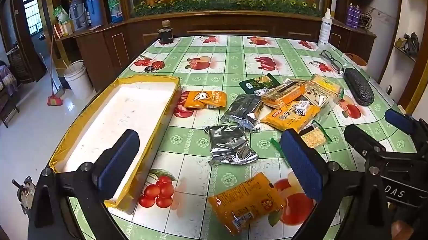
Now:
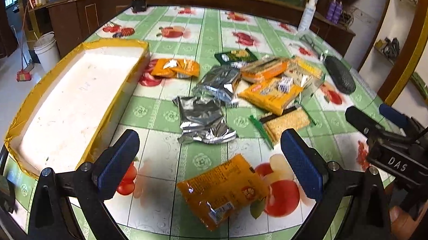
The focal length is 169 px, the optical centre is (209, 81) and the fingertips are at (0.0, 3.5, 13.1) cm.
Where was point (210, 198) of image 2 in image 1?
[234, 209]
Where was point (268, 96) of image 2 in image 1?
[287, 120]
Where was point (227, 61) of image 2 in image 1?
[251, 88]
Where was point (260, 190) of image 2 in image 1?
[278, 202]
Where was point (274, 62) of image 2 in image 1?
[293, 86]
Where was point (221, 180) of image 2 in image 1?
[244, 194]
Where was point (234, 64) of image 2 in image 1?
[257, 91]
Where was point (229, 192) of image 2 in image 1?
[250, 204]
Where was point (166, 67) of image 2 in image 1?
[197, 99]
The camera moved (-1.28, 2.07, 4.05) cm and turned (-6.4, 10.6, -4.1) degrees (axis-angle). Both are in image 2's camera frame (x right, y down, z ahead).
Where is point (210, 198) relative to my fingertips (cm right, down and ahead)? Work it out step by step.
Match in image 1: (234, 209)
Lens distortion: too large to triangulate
Depth ≈ 14.5 cm
Right of the camera ≈ 0.1 cm
Down from the camera ≈ 12.3 cm
Offset = (right, down, depth) - fingertips = (0.1, 12.3, 14.5) - (0.0, 3.5, 13.1) = (0.1, 8.8, 1.4) cm
Would the fingertips close on that exact spot? no
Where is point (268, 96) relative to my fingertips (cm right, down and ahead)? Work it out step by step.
Match in image 1: (287, 120)
Lens distortion: too large to triangulate
Depth ≈ 24.7 cm
Right of the camera ≈ 9.1 cm
Down from the camera ≈ 2.3 cm
Offset = (right, down, depth) - fingertips = (9.1, 2.3, 24.7) - (0.0, 3.5, 13.1) = (9.1, -1.2, 11.6) cm
Would the fingertips close on that exact spot? no
